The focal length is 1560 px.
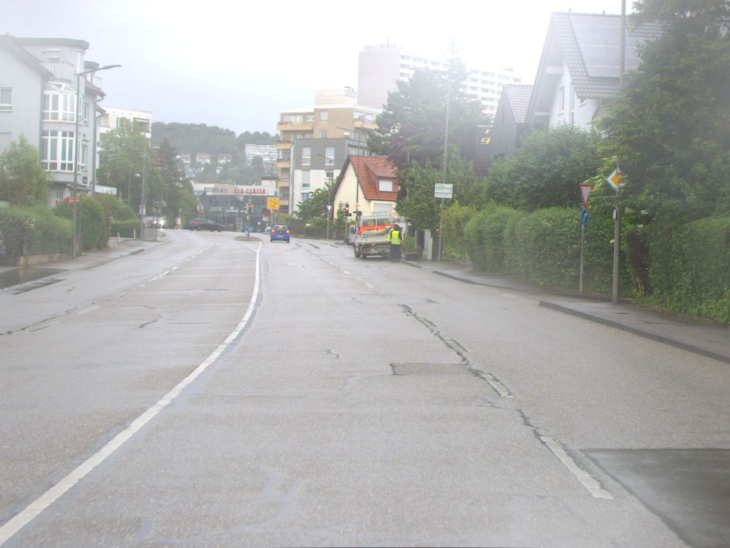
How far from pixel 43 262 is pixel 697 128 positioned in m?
32.8

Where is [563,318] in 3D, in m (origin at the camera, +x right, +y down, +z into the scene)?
(3.74, 0.83, 29.41)

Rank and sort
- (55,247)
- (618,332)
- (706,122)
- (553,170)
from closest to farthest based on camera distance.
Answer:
1. (618,332)
2. (706,122)
3. (553,170)
4. (55,247)

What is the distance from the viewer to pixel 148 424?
513 inches

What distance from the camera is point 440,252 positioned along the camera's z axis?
76.1 meters

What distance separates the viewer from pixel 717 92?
30041mm

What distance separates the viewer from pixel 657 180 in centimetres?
3233

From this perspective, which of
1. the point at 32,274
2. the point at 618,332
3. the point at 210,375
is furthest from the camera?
the point at 32,274

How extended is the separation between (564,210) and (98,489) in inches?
1489

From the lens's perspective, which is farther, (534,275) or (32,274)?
(32,274)

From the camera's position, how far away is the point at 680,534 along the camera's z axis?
27.7 ft

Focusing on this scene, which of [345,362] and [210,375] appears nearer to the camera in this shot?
[210,375]

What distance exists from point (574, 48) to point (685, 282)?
39.9m

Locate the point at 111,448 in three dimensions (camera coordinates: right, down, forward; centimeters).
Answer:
(-188, 128, 1163)

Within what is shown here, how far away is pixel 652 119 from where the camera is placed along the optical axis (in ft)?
105

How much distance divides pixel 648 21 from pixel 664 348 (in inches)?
455

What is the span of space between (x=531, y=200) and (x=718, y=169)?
2753 centimetres

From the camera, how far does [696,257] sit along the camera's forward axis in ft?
98.0

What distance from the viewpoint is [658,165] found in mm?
31658

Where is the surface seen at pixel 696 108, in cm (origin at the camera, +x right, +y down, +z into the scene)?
(644, -320, 3026)

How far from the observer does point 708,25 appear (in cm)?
3156

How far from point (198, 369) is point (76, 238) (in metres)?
51.0

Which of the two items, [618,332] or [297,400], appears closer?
[297,400]
